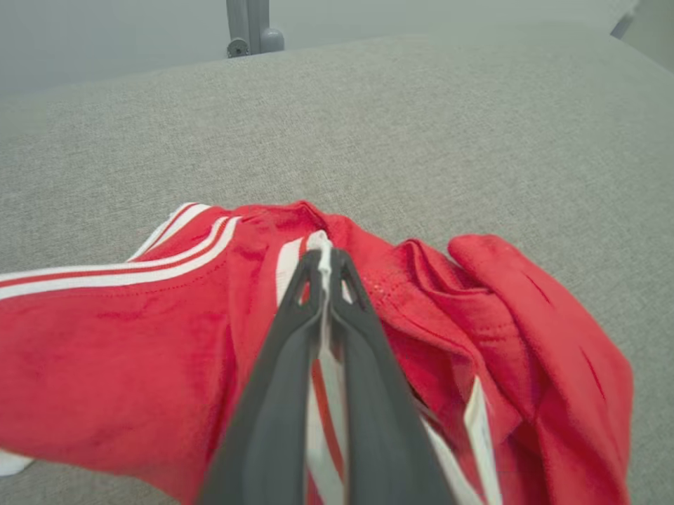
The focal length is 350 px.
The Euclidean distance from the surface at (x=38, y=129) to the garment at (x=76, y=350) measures 16 cm.
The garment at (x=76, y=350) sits 12 cm from the camera.
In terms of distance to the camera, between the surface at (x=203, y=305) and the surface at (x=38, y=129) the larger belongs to the surface at (x=38, y=129).
